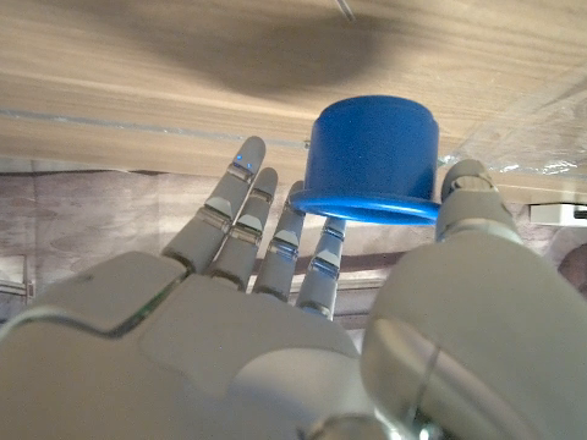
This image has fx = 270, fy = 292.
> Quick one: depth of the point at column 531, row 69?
around 6.4 inches
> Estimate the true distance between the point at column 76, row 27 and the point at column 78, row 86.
around 3.1 inches
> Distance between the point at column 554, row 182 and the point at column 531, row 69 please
around 16.4 inches
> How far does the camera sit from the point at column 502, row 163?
around 13.9 inches
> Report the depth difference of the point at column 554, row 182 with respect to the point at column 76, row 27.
around 12.5 inches
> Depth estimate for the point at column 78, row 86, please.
around 7.9 inches
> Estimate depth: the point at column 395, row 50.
around 5.9 inches
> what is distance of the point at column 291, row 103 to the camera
around 8.4 inches
